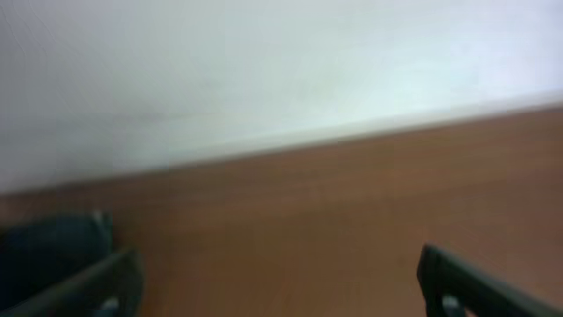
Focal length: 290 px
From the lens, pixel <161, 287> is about 41.6 cm away.
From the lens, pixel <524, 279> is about 37.5 cm away.
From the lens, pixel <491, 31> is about 43.4 cm away.
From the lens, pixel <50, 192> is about 55.4 cm away.
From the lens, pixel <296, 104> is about 49.8 cm away.
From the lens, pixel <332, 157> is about 53.7 cm away.
